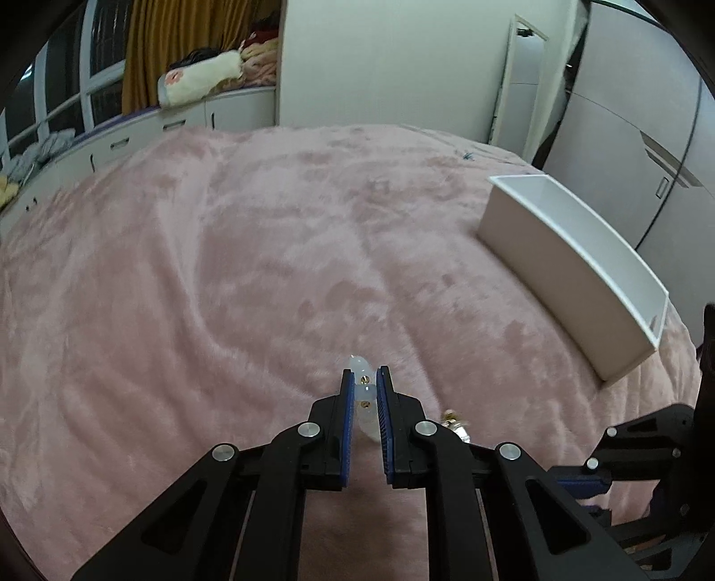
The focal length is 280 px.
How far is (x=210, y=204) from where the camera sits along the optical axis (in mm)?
300

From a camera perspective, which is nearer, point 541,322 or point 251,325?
point 251,325

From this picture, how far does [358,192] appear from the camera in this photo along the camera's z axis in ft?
1.204

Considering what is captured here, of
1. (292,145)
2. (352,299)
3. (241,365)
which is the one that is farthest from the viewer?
(292,145)

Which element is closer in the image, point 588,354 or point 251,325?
point 251,325

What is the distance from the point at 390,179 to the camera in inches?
16.17

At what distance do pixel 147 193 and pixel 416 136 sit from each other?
1.984 ft

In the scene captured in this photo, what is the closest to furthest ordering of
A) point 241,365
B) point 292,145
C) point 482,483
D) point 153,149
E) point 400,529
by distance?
point 482,483
point 400,529
point 241,365
point 153,149
point 292,145

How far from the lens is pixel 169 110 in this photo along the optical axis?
848mm

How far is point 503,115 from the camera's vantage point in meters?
1.175

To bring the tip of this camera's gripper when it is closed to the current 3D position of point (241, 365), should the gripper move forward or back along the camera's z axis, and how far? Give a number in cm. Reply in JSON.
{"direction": "forward", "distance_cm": 3.9}

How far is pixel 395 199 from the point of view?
37.1 centimetres

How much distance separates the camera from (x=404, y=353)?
0.215 metres

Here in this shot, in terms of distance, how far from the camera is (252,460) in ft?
0.229

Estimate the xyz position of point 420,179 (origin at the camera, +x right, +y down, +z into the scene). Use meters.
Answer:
(0.104, -0.222, 0.429)

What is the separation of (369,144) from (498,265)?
14.92 inches

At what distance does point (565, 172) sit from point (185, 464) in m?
2.162

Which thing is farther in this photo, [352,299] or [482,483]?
[352,299]

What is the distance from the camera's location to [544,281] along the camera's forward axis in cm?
28.2

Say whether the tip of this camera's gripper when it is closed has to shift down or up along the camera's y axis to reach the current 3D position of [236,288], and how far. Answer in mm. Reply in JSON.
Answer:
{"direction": "up", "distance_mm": 51}

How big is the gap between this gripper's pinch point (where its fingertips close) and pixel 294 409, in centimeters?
5.8

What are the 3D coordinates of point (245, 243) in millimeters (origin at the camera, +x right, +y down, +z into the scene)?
(-112, -63, 247)

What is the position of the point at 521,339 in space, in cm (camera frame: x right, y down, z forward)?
(16.4, 3.2, 24.2)

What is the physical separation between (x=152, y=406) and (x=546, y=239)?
39.8 cm

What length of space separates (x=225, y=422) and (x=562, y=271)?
35.2cm

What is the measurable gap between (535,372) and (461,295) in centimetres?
11.0

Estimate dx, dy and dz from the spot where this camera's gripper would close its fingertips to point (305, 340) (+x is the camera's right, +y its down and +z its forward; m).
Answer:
(-0.039, -0.011, 0.064)
